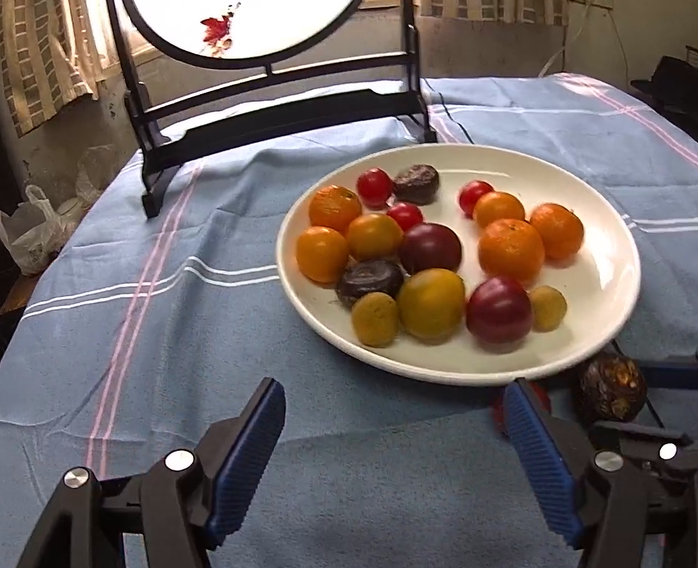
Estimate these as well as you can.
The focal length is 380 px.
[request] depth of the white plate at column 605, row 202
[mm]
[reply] ~249mm
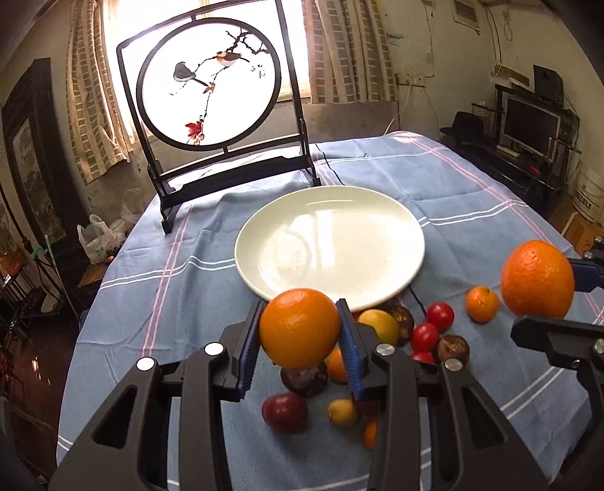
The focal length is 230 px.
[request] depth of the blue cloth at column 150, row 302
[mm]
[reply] ~294mm
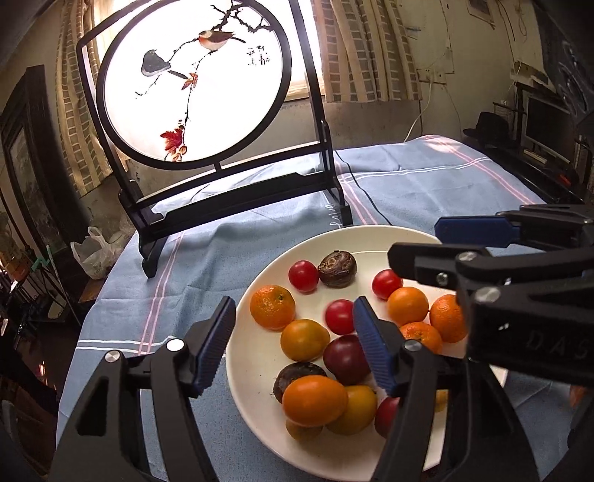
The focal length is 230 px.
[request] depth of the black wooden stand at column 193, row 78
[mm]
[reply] ~235mm
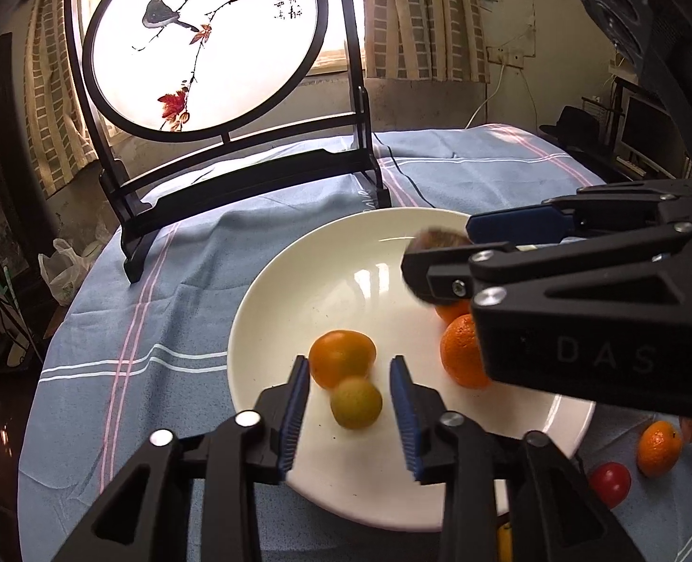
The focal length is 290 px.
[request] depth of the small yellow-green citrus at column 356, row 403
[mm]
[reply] ~139mm
